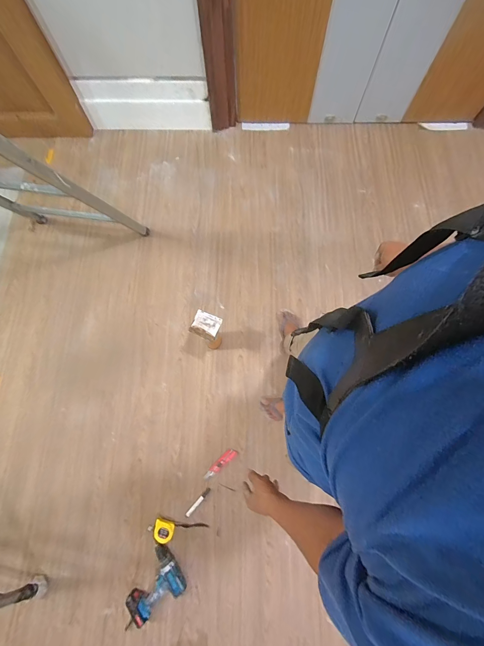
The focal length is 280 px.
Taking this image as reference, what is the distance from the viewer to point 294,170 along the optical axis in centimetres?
154.7

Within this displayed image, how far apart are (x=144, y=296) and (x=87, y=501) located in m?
0.920

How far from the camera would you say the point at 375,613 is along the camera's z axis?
0.601 ft

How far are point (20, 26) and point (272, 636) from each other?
106.40 inches

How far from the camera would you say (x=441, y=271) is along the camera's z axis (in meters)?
0.243

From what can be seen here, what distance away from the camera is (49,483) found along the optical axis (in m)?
1.201

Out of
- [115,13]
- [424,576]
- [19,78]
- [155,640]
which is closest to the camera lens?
[424,576]

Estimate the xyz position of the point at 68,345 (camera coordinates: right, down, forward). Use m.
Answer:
(-0.843, 0.108, 1.374)

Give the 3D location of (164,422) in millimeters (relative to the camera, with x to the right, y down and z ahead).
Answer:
(-347, 446, 1269)

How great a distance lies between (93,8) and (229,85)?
0.642m

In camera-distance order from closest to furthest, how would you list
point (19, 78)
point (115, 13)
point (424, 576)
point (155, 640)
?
1. point (424, 576)
2. point (155, 640)
3. point (115, 13)
4. point (19, 78)

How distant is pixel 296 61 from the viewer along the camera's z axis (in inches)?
58.01

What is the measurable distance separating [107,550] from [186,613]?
0.377m

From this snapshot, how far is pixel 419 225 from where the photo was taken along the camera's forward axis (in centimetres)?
151.3

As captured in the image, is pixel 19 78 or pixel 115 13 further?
pixel 19 78

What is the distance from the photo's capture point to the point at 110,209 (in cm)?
115.8

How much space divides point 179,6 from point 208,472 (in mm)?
1975

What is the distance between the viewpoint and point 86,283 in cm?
142.7

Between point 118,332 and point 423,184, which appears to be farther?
point 423,184

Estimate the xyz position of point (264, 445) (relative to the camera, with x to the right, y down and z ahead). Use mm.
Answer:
(99, 535, 1233)

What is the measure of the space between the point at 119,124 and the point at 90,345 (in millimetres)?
1317

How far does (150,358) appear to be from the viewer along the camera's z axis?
4.419 feet
